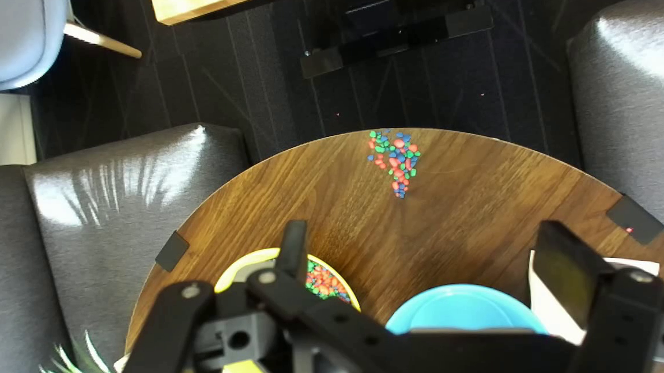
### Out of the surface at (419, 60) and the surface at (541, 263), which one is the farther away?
surface at (419, 60)

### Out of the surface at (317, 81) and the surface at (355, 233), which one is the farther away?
surface at (317, 81)

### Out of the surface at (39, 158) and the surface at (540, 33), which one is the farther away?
surface at (39, 158)

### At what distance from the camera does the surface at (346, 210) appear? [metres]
0.49

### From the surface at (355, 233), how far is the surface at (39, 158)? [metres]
1.92

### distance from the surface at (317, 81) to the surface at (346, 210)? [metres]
1.12

